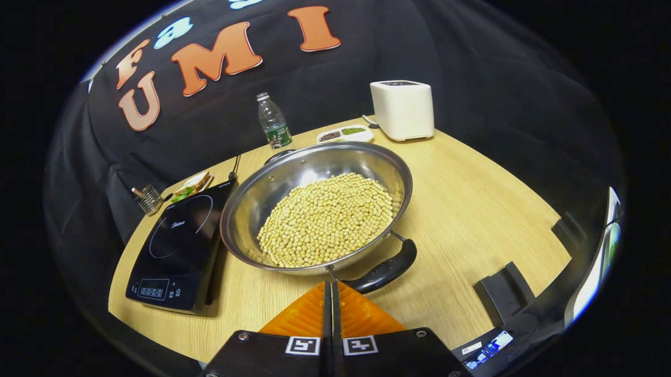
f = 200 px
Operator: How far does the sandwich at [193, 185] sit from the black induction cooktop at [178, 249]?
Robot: Approx. 32.9 centimeters.
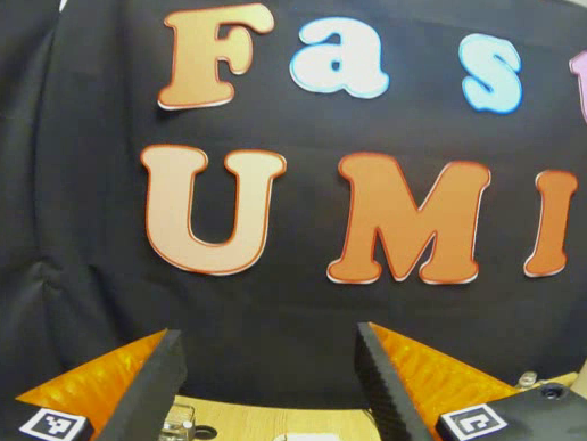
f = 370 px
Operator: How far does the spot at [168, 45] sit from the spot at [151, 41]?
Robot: Approx. 3.9 centimeters.
